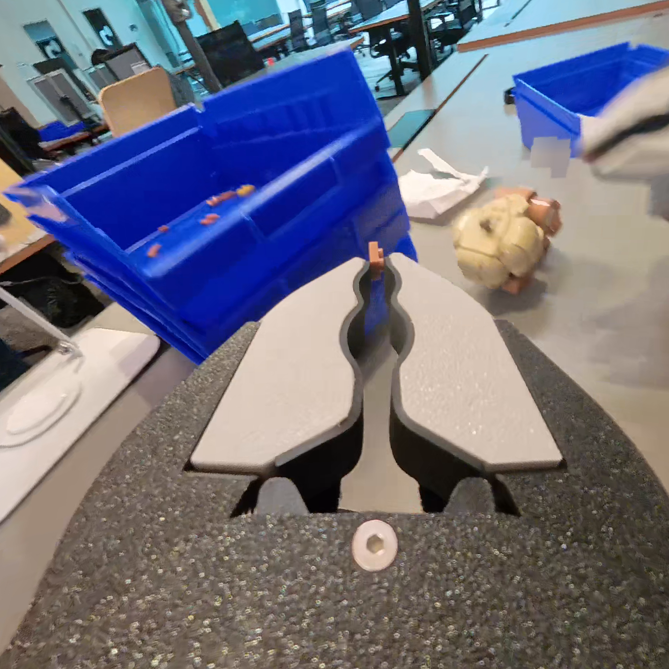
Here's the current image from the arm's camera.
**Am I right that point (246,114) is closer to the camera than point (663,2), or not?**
yes

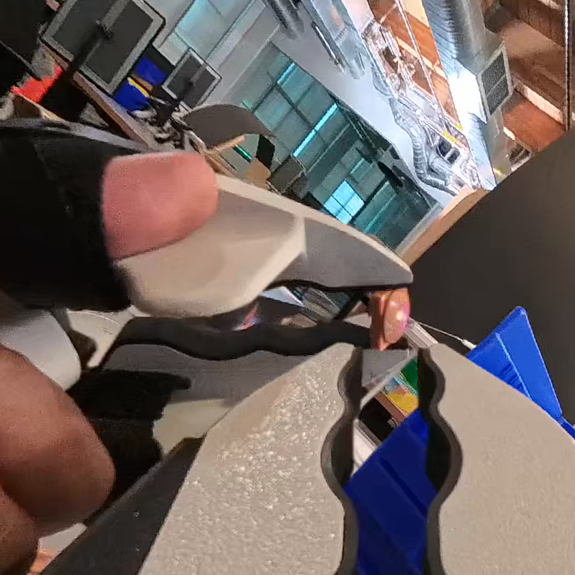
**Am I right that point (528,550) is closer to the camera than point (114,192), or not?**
yes

